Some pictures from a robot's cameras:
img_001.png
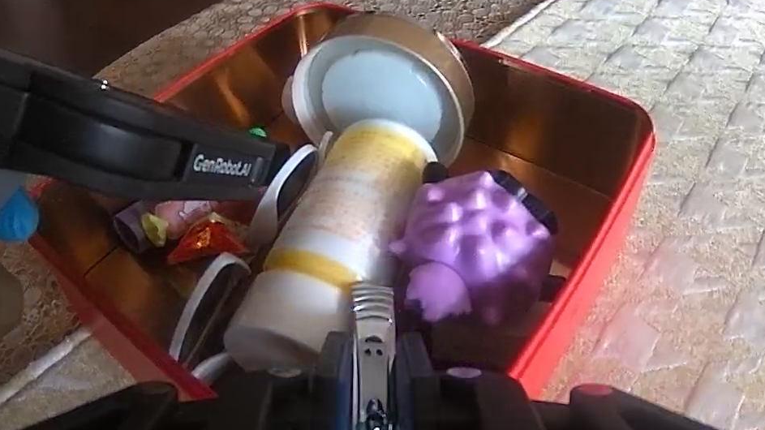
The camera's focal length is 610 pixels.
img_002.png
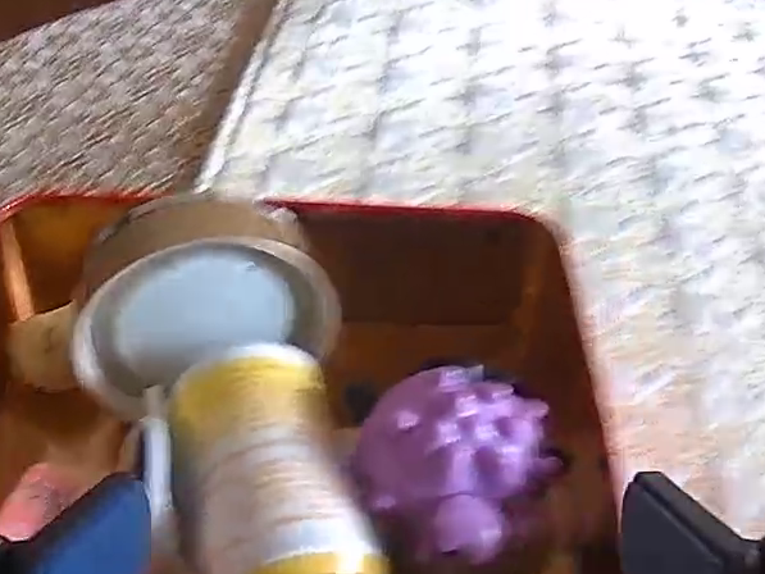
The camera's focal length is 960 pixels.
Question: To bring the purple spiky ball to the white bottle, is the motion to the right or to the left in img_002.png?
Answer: left

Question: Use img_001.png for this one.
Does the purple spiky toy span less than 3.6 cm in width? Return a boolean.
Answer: False

